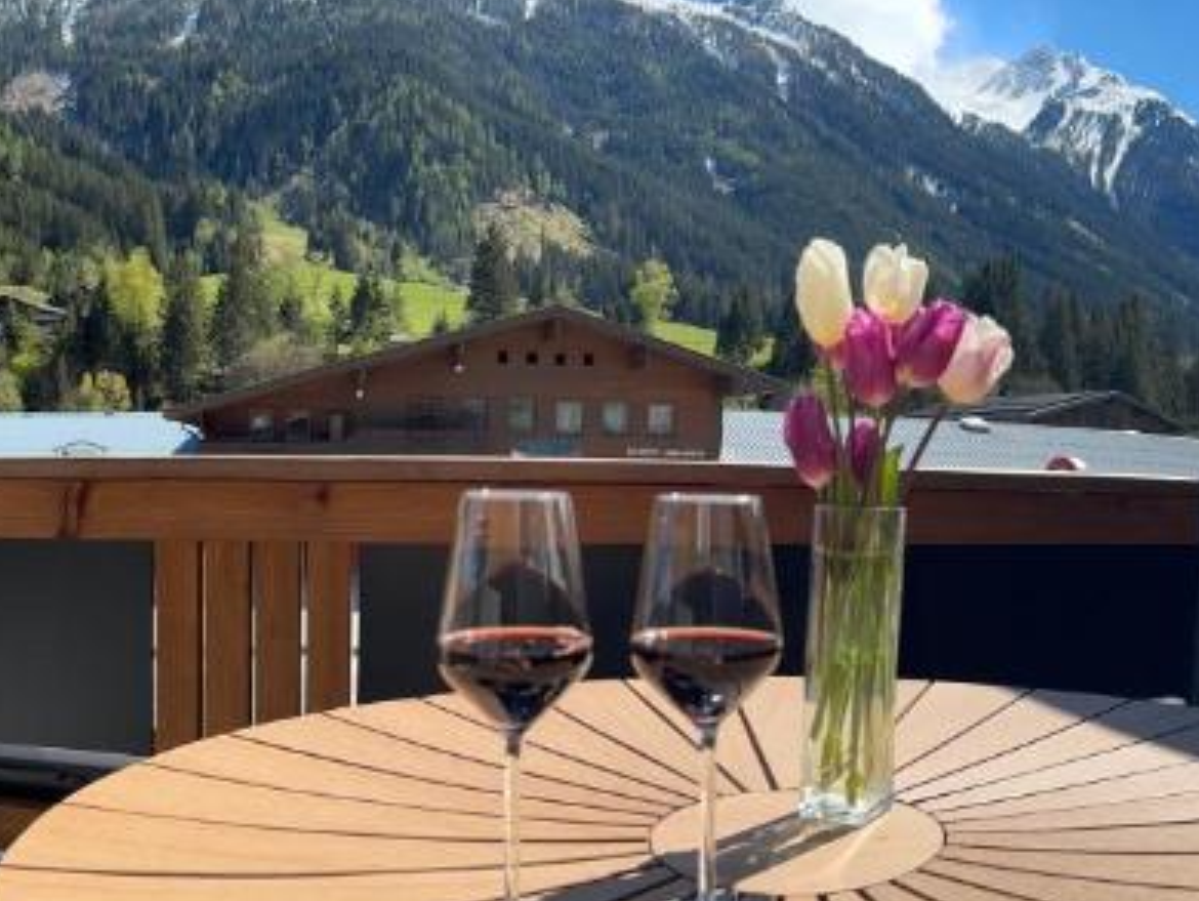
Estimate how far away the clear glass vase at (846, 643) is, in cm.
107.6
